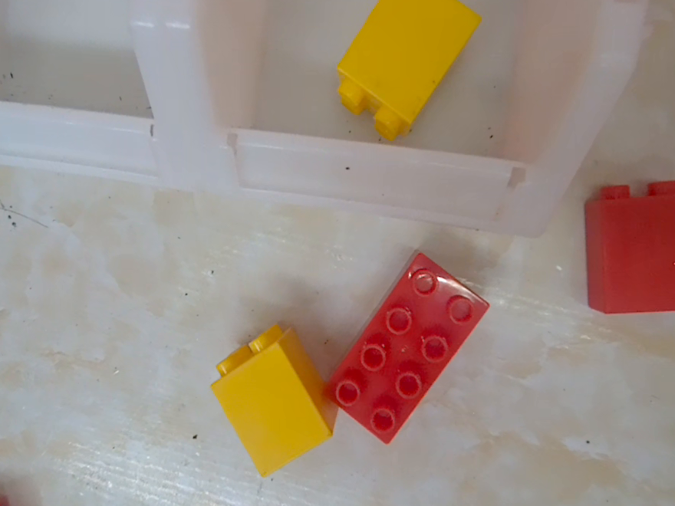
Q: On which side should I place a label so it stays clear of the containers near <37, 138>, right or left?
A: right
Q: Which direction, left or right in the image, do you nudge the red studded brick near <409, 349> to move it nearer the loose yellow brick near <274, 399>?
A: left
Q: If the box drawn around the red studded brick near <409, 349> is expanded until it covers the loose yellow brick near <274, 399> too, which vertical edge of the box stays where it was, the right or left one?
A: right
